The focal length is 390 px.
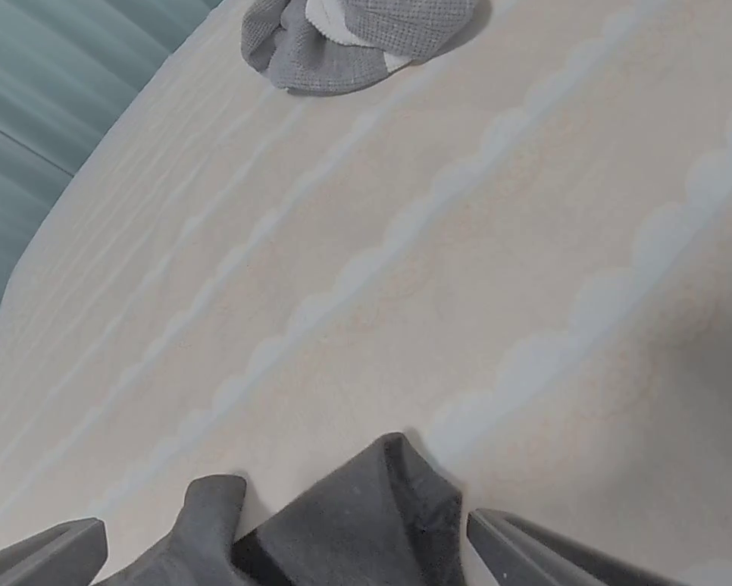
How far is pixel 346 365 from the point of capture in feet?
0.490

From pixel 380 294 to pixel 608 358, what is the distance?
0.083 meters

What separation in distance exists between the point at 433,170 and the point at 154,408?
7.77 inches

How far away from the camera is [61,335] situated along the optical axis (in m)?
0.359

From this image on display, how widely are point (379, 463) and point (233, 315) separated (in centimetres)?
12.0

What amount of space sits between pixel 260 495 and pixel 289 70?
0.869 feet

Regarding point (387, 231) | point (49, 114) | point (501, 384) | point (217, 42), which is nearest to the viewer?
point (501, 384)

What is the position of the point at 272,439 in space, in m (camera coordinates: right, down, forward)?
(-0.037, 0.060, 0.150)

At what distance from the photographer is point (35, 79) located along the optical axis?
92.8 cm

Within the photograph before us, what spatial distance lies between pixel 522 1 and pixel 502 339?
0.199 metres

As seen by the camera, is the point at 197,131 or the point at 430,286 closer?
the point at 430,286

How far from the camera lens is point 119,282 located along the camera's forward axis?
31.6 cm

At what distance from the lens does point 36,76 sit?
36.43 inches

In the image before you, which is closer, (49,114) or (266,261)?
(266,261)

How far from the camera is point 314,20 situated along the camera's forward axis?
24.7 centimetres

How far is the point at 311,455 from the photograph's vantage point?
13.8 centimetres

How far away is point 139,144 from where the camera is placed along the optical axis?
53.3cm

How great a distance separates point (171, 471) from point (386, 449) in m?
0.123

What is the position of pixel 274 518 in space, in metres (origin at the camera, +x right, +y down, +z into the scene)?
(-0.030, 0.081, 0.125)

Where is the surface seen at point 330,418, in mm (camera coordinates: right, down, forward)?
(-12, 46, 141)

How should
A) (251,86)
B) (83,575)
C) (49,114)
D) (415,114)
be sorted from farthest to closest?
(49,114) → (251,86) → (415,114) → (83,575)

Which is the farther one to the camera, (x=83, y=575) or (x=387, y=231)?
(x=387, y=231)

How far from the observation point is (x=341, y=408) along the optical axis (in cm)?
14.2
